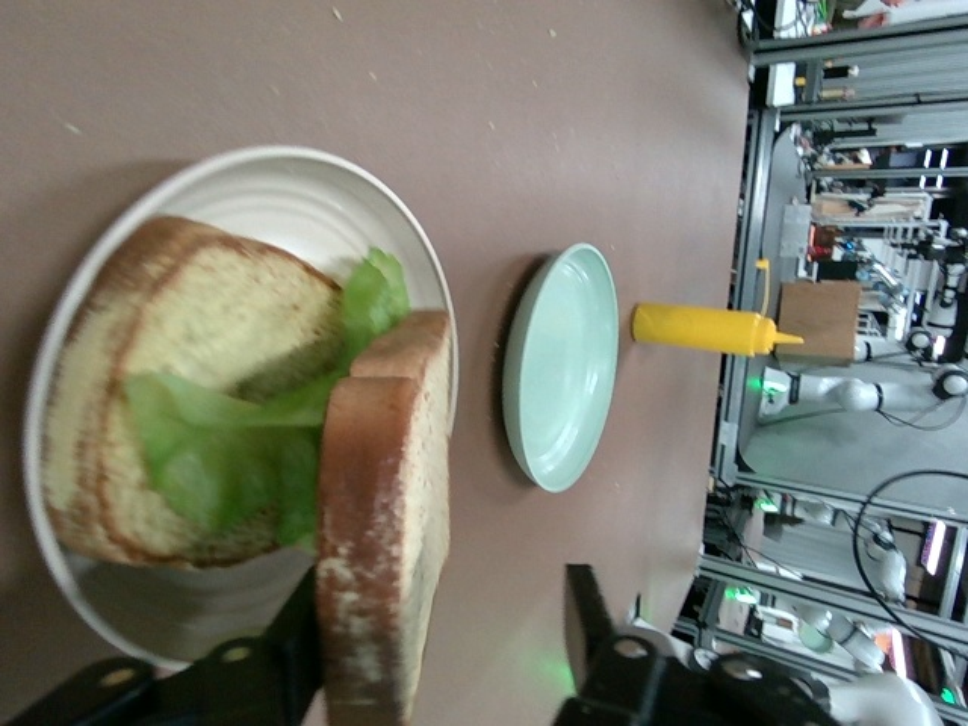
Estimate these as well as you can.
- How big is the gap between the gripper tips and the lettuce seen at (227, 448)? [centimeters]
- Roughly 8.5 cm.
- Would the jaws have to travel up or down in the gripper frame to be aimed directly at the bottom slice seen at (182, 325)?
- Up.
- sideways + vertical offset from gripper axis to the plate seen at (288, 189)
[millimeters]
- 66 mm left, then 124 mm up.
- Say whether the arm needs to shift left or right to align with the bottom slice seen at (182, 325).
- Left.
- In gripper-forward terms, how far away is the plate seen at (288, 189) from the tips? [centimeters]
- Roughly 6.7 cm.
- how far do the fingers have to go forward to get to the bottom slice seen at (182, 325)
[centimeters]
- Roughly 0.7 cm.
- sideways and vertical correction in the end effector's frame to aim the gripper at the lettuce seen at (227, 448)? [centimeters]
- 7.3 cm left, then 3.5 cm up.
